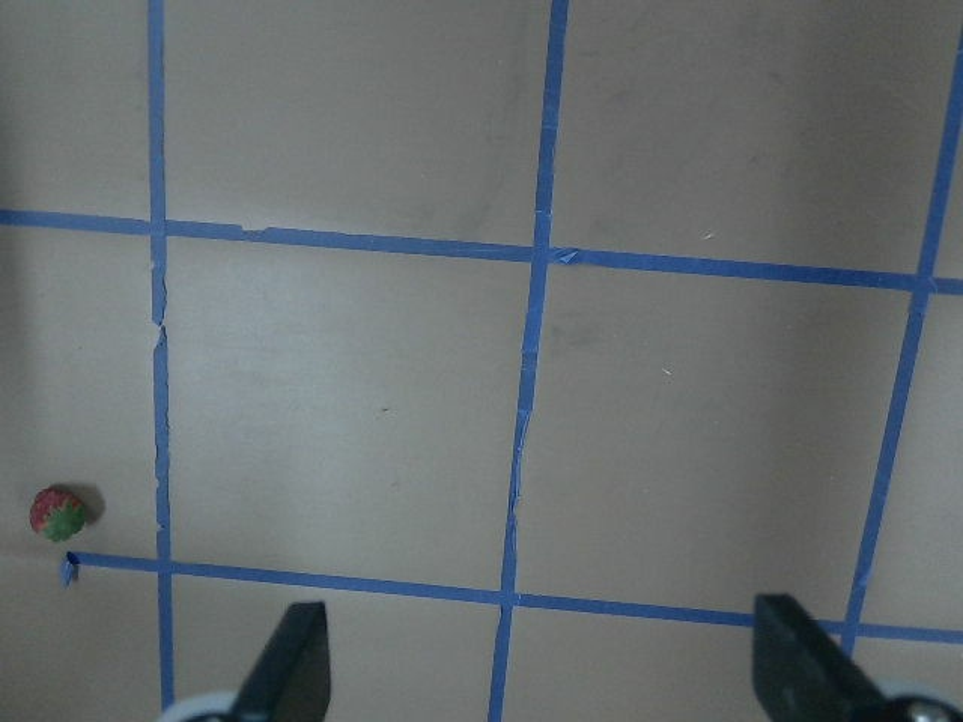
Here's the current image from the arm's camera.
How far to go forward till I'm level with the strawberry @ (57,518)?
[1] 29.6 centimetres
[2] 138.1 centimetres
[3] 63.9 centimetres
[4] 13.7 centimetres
1
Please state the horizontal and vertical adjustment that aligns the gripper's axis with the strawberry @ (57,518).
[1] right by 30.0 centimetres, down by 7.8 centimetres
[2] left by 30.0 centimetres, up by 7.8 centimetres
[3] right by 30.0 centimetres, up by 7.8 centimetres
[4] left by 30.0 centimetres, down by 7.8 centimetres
4
